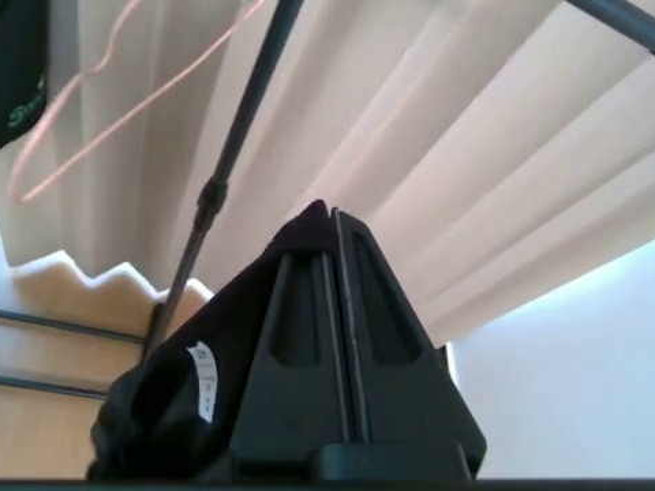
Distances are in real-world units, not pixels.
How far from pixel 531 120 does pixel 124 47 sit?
0.683 meters

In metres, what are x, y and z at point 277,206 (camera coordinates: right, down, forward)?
(-0.113, -0.087, 0.984)

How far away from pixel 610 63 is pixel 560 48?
82 millimetres

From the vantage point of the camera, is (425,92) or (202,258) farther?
(202,258)

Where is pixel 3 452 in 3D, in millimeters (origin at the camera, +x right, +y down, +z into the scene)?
(-739, 473, 941)

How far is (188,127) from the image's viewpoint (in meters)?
0.804

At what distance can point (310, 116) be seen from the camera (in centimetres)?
80.2

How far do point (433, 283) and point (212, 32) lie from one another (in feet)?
2.761

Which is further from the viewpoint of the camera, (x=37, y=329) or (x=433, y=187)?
(x=37, y=329)

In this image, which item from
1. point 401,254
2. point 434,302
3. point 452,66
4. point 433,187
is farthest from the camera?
point 434,302

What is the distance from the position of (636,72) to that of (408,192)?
0.403 m

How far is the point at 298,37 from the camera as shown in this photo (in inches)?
27.57

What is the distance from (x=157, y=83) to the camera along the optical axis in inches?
31.18

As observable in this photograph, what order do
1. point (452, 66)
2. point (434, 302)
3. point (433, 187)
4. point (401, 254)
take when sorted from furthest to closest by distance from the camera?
point (434, 302), point (401, 254), point (433, 187), point (452, 66)

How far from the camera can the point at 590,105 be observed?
0.721m

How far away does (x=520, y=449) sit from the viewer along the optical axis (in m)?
1.169

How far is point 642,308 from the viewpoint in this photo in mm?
975

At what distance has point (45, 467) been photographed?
0.964m

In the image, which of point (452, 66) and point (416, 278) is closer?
point (452, 66)

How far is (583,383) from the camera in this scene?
41.63 inches

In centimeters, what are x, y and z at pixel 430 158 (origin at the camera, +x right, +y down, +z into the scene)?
(18.8, -16.1, 83.2)

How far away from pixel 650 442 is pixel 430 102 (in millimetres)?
793

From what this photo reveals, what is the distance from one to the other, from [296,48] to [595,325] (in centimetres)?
90.6
